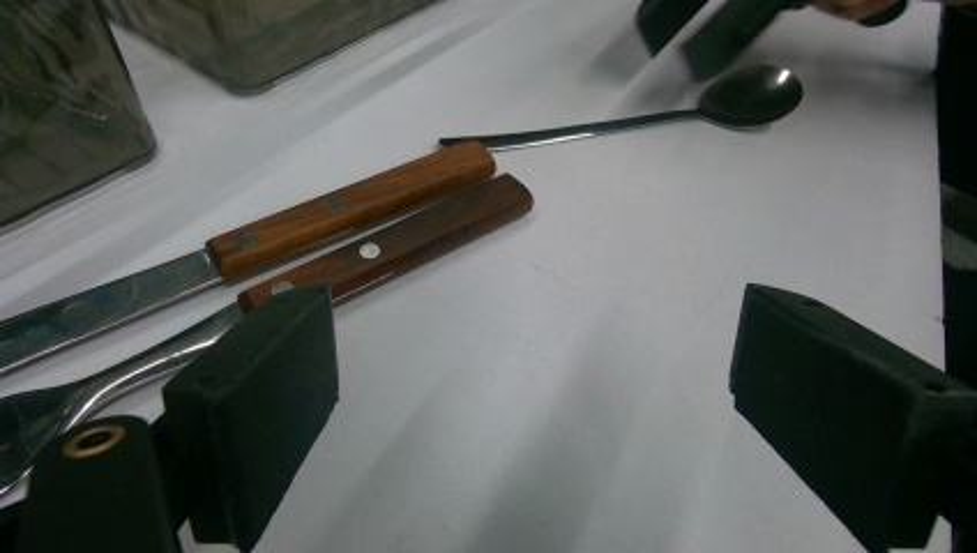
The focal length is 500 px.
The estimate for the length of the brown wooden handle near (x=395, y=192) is 9.7 cm.
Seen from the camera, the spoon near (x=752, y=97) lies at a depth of 23.3 cm.
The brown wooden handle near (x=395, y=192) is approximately 1.6 cm in width.
